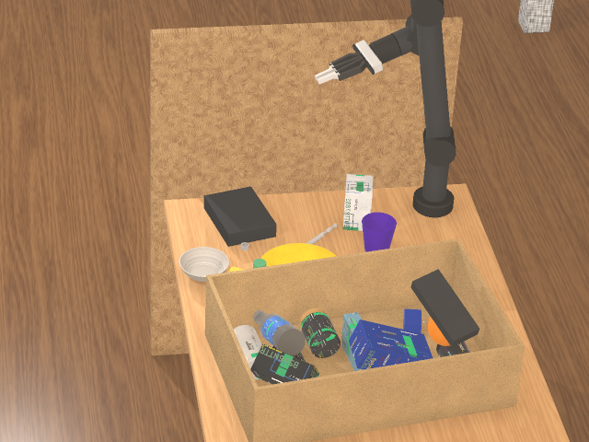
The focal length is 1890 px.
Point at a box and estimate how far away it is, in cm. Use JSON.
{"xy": [239, 216], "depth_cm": 461.0}
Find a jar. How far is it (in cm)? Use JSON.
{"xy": [319, 333], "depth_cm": 420.9}
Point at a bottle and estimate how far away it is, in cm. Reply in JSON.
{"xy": [280, 332], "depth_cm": 402.4}
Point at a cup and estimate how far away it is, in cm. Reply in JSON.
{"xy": [377, 231], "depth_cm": 459.8}
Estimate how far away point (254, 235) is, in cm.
458.5
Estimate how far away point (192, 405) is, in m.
5.14
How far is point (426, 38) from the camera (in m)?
4.43
